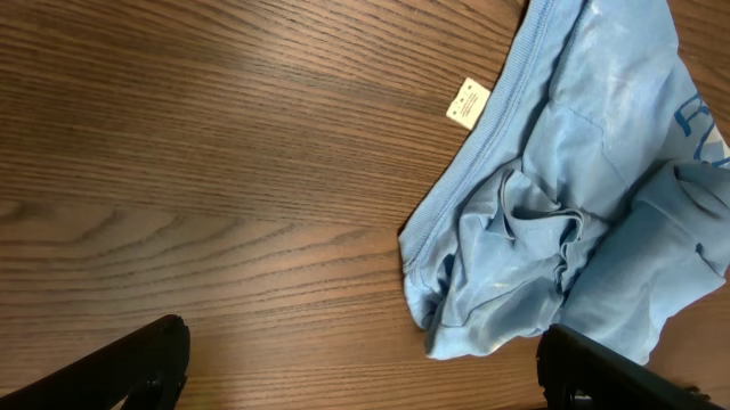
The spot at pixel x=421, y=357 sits 31.8 cm from the camera.
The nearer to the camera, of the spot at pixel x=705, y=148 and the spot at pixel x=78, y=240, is the spot at pixel x=78, y=240.
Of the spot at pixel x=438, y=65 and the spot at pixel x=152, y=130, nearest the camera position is the spot at pixel x=152, y=130.
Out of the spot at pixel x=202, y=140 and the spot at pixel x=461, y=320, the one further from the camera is the spot at pixel x=461, y=320.
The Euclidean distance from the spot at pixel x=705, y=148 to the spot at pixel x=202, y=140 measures 39.7 cm.
